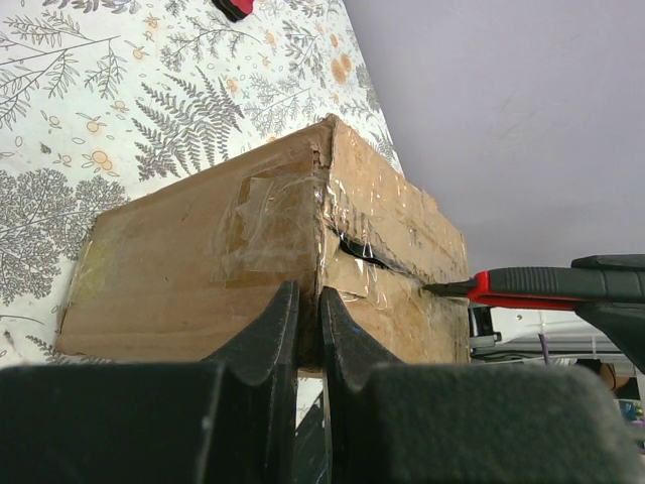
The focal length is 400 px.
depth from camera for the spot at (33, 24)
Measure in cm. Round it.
28
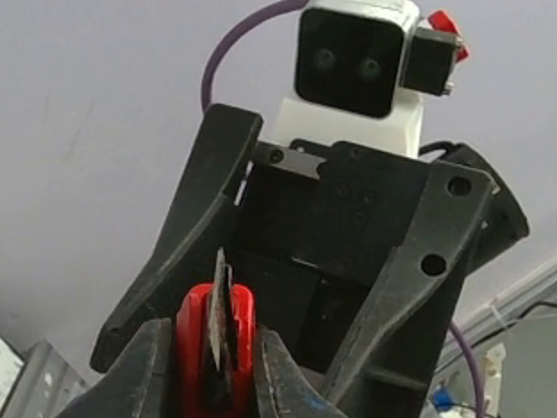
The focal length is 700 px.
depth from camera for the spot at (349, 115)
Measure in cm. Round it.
29
